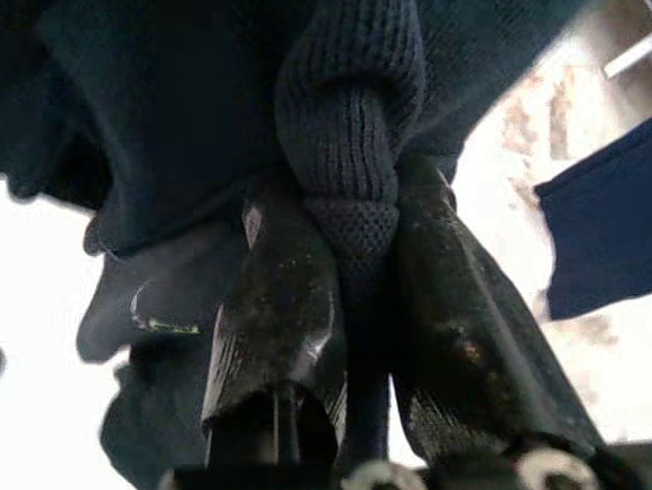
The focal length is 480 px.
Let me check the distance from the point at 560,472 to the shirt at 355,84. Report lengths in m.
My estimate is 0.058 meters.

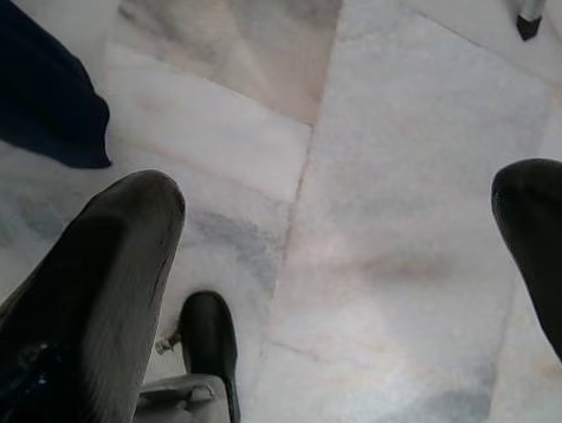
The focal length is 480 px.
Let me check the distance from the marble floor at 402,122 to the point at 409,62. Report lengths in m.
My estimate is 0.087 meters.

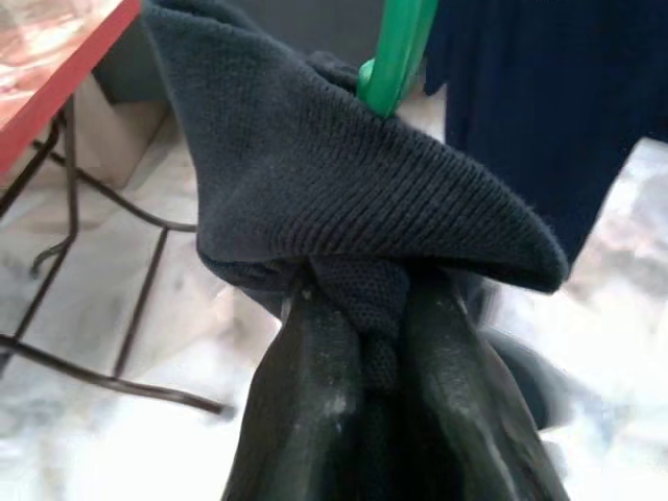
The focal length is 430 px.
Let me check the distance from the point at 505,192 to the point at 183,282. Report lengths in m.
My estimate is 1.085 meters.

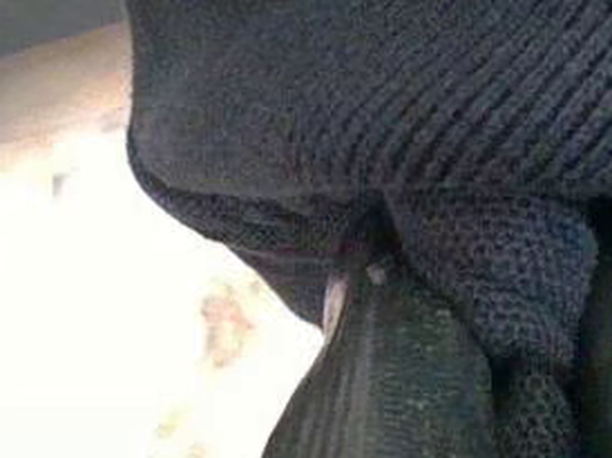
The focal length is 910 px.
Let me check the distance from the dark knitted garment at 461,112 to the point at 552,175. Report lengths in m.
My estimate is 0.008 meters.

